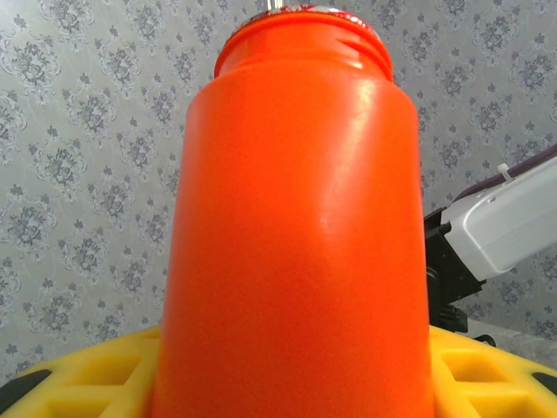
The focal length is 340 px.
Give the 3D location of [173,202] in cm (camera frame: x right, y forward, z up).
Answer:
(-19.5, 60.9, 1.3)

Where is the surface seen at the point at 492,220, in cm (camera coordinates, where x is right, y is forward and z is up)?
(15.9, 25.7, -0.9)

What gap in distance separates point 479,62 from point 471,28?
56 millimetres

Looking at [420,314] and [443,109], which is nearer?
[420,314]

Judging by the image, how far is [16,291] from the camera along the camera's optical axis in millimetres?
432

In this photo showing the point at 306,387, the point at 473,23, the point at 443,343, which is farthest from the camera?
the point at 473,23

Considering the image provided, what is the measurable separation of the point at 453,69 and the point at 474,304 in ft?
1.49

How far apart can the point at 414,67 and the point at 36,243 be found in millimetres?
668

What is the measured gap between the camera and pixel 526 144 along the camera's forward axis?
55.6 centimetres

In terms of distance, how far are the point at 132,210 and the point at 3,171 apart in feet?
0.58

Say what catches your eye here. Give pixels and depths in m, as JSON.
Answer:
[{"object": "orange bottle", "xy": [296, 226], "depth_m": 0.051}]

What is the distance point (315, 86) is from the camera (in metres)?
0.06

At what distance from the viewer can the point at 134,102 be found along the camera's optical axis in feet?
1.75

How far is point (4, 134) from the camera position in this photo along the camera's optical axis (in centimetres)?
41.0

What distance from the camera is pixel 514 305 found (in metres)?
0.64

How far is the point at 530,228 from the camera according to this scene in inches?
9.80

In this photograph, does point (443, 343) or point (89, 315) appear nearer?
point (443, 343)

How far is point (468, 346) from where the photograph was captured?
6.9 centimetres
